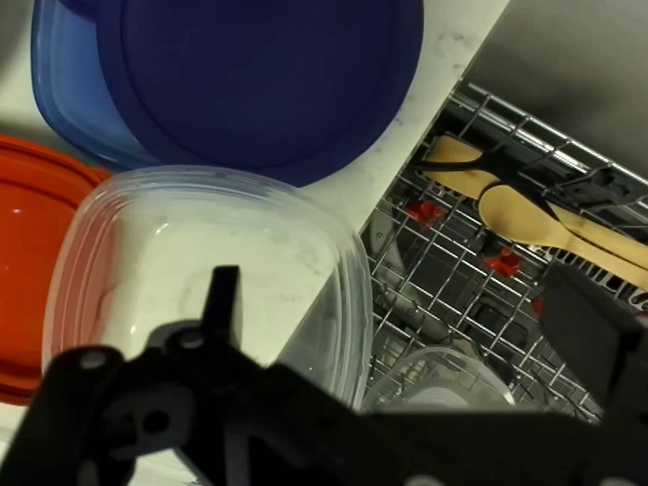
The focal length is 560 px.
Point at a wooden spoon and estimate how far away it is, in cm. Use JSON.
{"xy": [512, 216], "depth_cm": 65.5}
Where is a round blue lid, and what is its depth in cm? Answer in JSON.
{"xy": [259, 52], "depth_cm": 32.4}
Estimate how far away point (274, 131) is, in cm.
32.5
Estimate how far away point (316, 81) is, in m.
0.32
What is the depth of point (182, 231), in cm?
34.8
